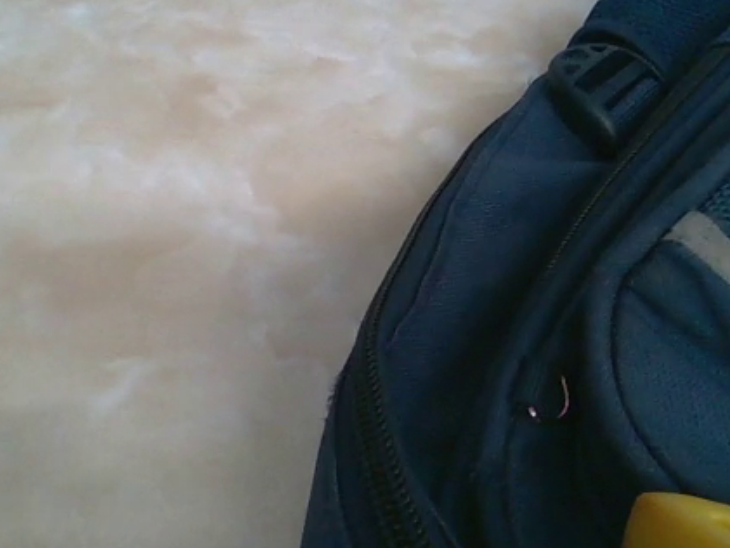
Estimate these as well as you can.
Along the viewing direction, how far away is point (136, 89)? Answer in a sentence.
The picture puts point (136, 89) at a depth of 238 millimetres.

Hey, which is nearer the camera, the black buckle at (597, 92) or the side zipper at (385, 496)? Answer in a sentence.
Of the black buckle at (597, 92) and the side zipper at (385, 496), the camera is closer to the side zipper.

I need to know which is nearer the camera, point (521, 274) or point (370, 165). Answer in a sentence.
Of point (521, 274) and point (370, 165), nearest the camera position is point (521, 274).

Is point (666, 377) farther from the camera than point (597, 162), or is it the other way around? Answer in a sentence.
Of the pair point (666, 377) and point (597, 162), the one farther out is point (597, 162).

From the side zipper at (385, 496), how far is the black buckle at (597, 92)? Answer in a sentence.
The real-world distance between the side zipper at (385, 496) and the black buckle at (597, 92) is approximately 143 millimetres.

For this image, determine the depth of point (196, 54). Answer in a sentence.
The estimated depth of point (196, 54) from the camera is 256 millimetres.

